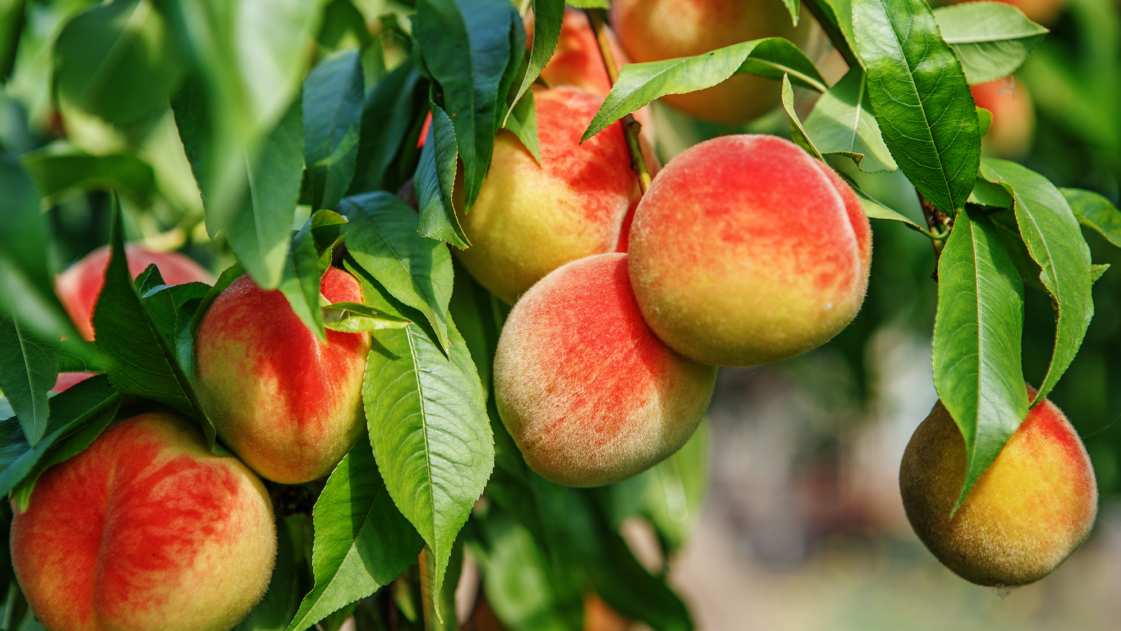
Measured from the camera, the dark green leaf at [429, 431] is 29.4 cm away.
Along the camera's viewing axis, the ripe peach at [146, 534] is 28.4 cm out.
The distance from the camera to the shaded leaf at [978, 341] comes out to 28.5 cm.
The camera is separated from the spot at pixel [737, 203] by 27.9 cm.
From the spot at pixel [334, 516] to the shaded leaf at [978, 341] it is 19.2 cm.
